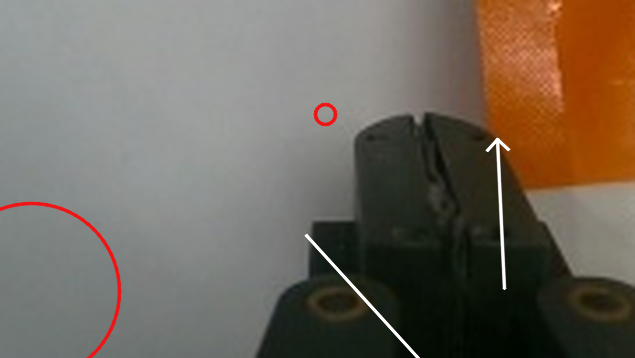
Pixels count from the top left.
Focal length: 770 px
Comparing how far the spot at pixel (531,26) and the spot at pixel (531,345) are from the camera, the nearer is the spot at pixel (531,345).
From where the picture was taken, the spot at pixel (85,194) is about 12.4 cm away.
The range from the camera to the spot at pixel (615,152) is 9.4 cm.
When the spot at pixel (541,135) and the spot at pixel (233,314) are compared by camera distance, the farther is the spot at pixel (233,314).
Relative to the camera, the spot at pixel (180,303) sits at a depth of 12.0 cm.
